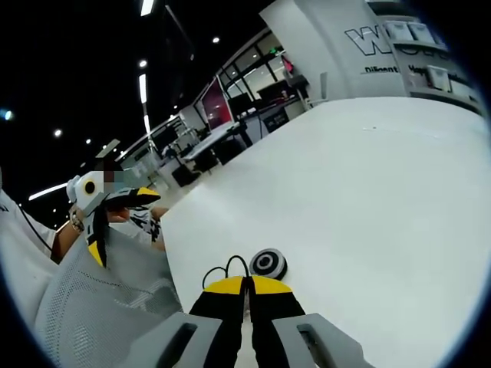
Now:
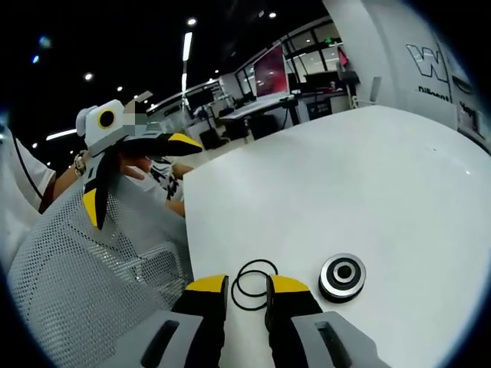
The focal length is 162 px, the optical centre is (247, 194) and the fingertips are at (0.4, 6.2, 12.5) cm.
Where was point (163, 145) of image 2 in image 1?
[135, 198]
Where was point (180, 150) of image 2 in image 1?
[148, 200]
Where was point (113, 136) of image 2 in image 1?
[98, 199]
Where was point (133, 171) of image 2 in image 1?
[118, 221]
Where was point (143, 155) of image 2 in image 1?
[122, 207]
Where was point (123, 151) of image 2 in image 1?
[108, 206]
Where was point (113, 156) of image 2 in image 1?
[101, 214]
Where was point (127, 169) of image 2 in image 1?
[113, 220]
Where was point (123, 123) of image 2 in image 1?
[102, 188]
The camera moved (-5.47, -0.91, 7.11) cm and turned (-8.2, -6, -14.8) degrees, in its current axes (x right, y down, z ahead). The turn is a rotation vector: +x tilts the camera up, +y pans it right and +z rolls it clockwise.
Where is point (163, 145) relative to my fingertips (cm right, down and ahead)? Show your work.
Match in image 1: (135, 198)
Lens distortion: too large to triangulate
Depth by eye ~ 18.7 cm
Right of the camera ~ -11.2 cm
Down from the camera ~ -6.5 cm
Offset = (right, down, depth) - fingertips = (-11.2, -6.5, 18.7) - (0.4, 6.2, 12.5) = (-11.6, -12.7, 6.2) cm
Is that point where the fingertips would close? no
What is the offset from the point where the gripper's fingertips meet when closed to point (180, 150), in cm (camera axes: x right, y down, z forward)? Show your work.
Match in image 1: (148, 200)
Lens distortion: too large to triangulate
Depth by eye ~ 19.3 cm
Right of the camera ~ -8.7 cm
Down from the camera ~ -5.7 cm
Offset = (right, down, depth) - fingertips = (-8.7, -5.7, 19.3) - (0.4, 6.2, 12.5) = (-9.1, -11.9, 6.8) cm
Is that point where the fingertips would close? no
